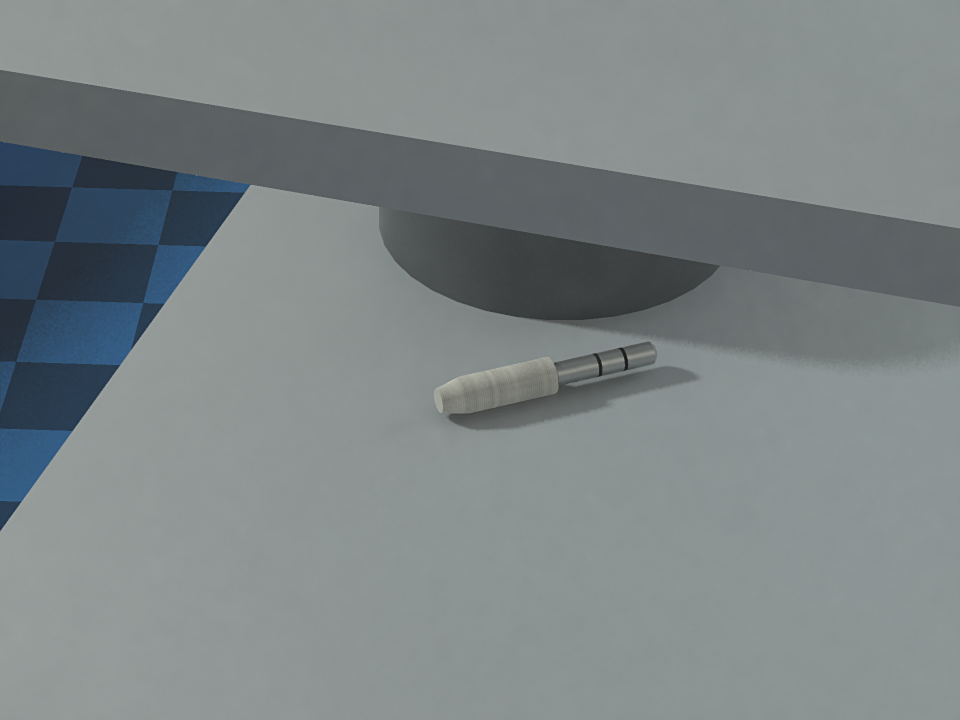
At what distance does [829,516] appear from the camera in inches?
25.34

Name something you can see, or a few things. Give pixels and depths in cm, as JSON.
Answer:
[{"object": "plug", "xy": [535, 378], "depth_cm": 67.6}]

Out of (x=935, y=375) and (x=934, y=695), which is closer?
(x=934, y=695)

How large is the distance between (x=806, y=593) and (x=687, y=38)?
0.20m

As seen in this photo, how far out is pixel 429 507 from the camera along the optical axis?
25.38 inches

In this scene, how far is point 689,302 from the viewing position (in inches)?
28.38

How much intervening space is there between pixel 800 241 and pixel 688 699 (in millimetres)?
191

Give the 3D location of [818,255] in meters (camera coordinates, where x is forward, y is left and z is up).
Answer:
(0.424, -0.056, 0.017)

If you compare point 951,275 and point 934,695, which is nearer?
point 951,275

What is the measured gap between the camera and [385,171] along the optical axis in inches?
17.34

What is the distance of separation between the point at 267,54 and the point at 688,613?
0.694 feet

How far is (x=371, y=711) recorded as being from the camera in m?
0.58

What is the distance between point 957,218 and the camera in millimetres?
416

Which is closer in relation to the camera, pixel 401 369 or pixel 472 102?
pixel 472 102

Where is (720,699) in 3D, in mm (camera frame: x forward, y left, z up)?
(589, -55, -78)

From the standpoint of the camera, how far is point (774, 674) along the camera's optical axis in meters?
0.60

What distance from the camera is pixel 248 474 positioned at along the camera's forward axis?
0.66m

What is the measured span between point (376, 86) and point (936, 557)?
24.3 centimetres
